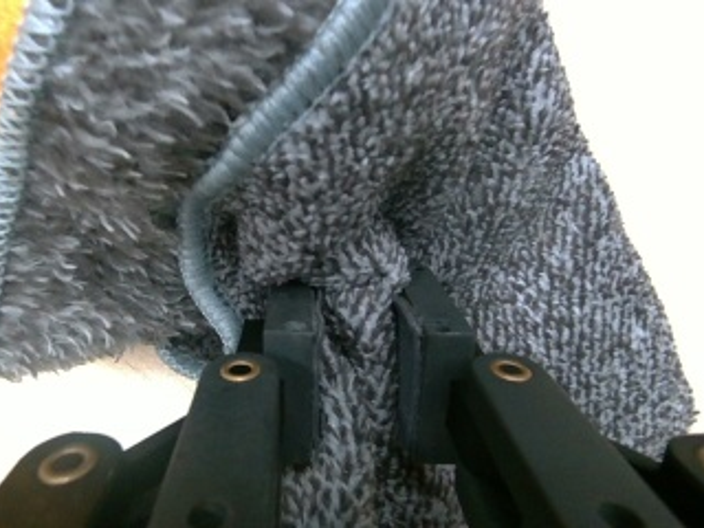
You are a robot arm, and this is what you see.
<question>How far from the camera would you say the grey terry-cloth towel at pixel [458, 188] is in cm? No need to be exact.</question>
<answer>9 cm</answer>
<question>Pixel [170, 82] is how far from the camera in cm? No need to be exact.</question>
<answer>6 cm</answer>
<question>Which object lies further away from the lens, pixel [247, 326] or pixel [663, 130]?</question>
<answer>pixel [663, 130]</answer>
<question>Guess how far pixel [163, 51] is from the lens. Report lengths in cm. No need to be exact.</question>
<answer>6 cm</answer>
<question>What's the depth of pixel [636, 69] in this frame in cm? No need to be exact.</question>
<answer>15 cm</answer>
